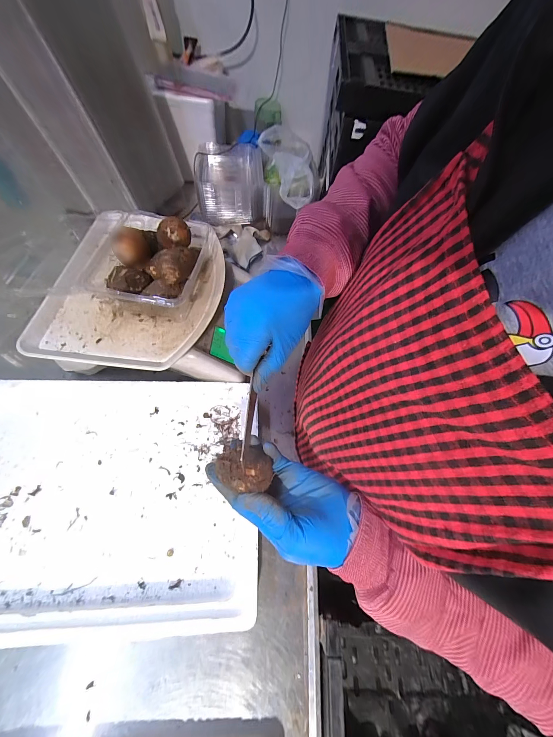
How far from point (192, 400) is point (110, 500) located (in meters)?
0.17

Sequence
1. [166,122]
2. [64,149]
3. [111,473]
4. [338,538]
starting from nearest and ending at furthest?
[338,538]
[111,473]
[64,149]
[166,122]

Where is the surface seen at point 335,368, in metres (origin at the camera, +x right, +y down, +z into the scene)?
(0.049, 0.000, 0.232)

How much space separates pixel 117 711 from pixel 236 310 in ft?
1.46

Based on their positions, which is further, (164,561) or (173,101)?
(173,101)

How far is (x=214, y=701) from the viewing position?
0.31 metres

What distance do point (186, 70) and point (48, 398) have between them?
81.5 cm

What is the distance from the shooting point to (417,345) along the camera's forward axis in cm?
16.5

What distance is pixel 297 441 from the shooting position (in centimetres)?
39.7

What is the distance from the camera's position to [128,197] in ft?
1.86

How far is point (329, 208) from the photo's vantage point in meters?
0.26

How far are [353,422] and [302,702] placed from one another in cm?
35.8

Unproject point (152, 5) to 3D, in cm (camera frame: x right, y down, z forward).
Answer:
(-25.1, -73.5, 55.9)

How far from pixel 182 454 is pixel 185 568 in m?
0.14

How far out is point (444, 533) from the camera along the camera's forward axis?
157 mm

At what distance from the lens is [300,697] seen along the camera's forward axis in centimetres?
31.8

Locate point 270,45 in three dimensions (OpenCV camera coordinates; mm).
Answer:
(-15, -826, 706)

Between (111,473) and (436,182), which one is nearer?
(436,182)

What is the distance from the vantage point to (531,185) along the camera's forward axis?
0.14 m

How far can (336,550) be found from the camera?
0.723ft

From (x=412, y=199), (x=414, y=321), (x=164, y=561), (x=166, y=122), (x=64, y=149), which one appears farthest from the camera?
(x=166, y=122)

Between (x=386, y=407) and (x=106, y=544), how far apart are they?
0.39 meters

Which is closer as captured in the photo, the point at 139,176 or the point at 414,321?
the point at 414,321
